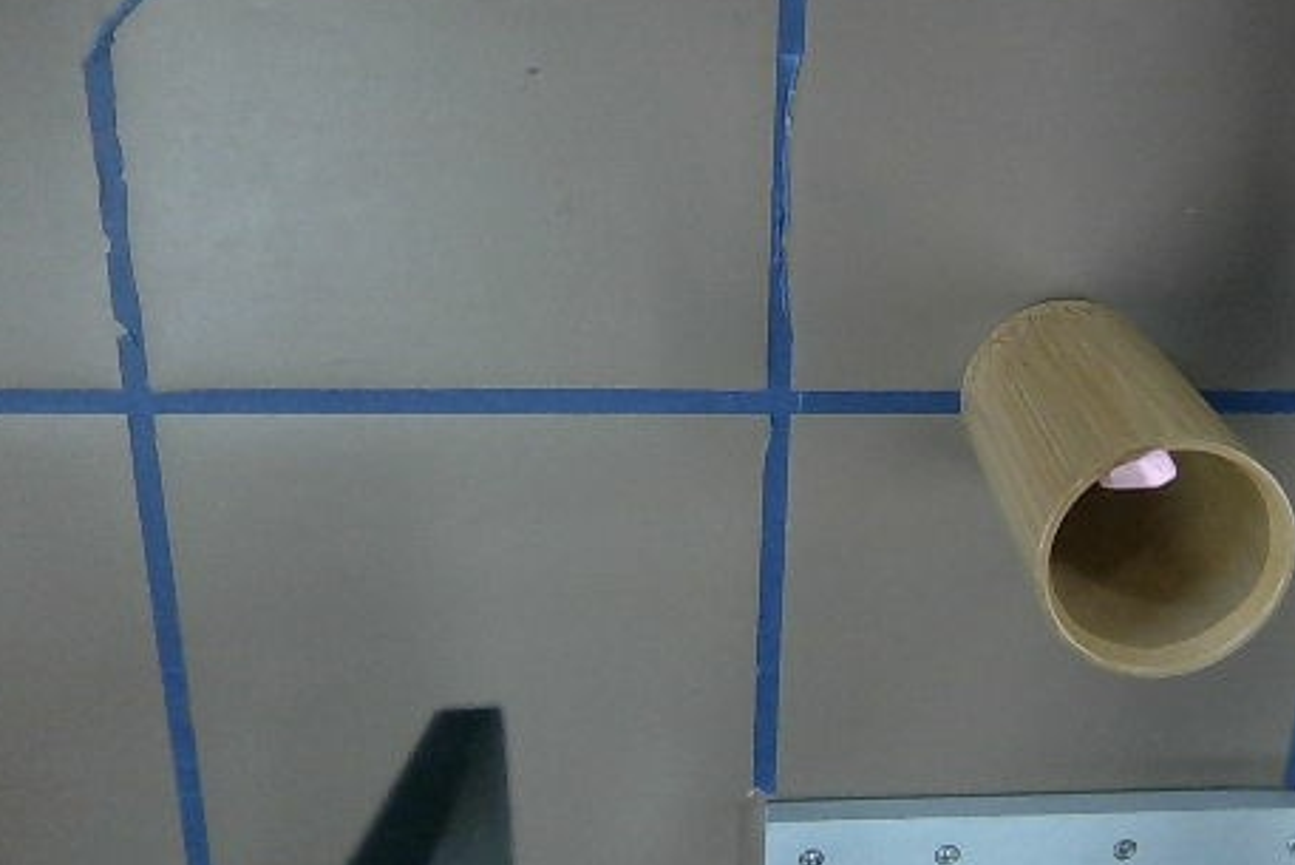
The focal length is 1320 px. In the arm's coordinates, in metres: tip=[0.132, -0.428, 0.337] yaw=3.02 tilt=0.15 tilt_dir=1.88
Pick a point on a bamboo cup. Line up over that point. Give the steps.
Bamboo cup: pixel (1157, 579)
Spot straight below the gripper: (776, 187)
Error right in the picture ≈ 0.123 m
Error up in the picture ≈ -0.125 m
Picture right, in the arm's axes = (cos(yaw), sin(yaw)) = (cos(3.02), sin(3.02)) = (-0.993, 0.121)
Picture up, in the arm's axes = (-sin(yaw), cos(yaw)) = (-0.121, -0.993)
Move = error right × picture right + error up × picture up = 0.123 × (-0.993, 0.121) + (-0.125) × (-0.121, -0.993) = (-0.107, 0.139) m
New position = tip + move = (0.132, -0.428) + (-0.107, 0.139) = (0.025, -0.289) m
Distance to move = √((-0.107)² + 0.139²) = 0.175 m
Already lined up (within 0.02 m)? 0.175 ≥ 0.02, so no
